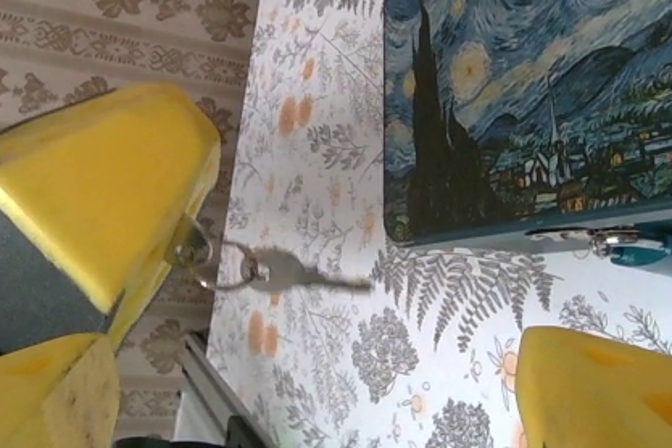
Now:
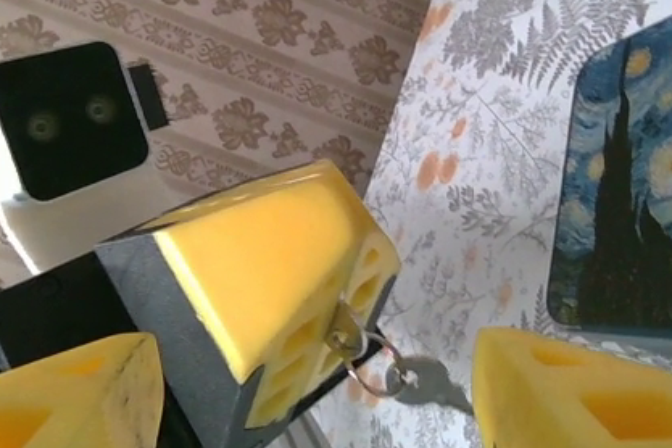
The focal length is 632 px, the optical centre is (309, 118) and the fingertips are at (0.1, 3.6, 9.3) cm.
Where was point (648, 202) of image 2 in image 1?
[453, 109]
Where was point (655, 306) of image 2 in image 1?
[468, 208]
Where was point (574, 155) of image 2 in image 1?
[390, 76]
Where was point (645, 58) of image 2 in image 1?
out of view
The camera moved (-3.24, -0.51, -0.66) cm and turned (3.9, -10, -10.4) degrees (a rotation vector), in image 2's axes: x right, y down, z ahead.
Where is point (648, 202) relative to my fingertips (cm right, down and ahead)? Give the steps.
Same point in image 1: (453, 109)
Lens distortion: small
Corrected for the turn = (453, 109) rotated by (-3.9, 10, 10.4) degrees = (570, 191)
Parallax in x = 570 - 648 = -78 px
Pixels from centre = 570 - 309 = 261 px
Depth = (focal length × move right - pixels from centre × move ahead) / parallax = (632 × (-3.24) - 261 × (-0.66)) / (-78) = (-2047.68 - (-172.26)) / (-78) = -1875.42 / (-78) = 24.0 cm
Right of the camera ≈ 13.0 cm
Down from the camera ≈ 3.2 cm
Offset = (right, down, depth) - fingertips = (13.0, 3.2, 24.0) - (0.1, 3.6, 9.3) = (12.9, -0.4, 14.7) cm
Is that point where the fingertips would close? no
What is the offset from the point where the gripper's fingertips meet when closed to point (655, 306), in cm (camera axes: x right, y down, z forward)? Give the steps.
Same point in image 1: (468, 208)
Lens distortion: small
Corrected for the turn = (468, 208) rotated by (-3.9, 10, 10.4) degrees = (570, 299)
Parallax in x = 570 - 655 = -85 px
Pixels from centre = 570 - 309 = 261 px
Depth = (focal length × move right - pixels from centre × move ahead) / parallax = (632 × (-3.24) - 261 × (-0.66)) / (-85) = (-2047.68 - (-172.26)) / (-85) = -1875.42 / (-85) = 22.1 cm
Right of the camera ≈ 12.3 cm
Down from the camera ≈ 6.7 cm
Offset = (right, down, depth) - fingertips = (12.3, 6.7, 22.1) - (0.1, 3.6, 9.3) = (12.2, 3.1, 12.8) cm
Is that point where the fingertips would close? no
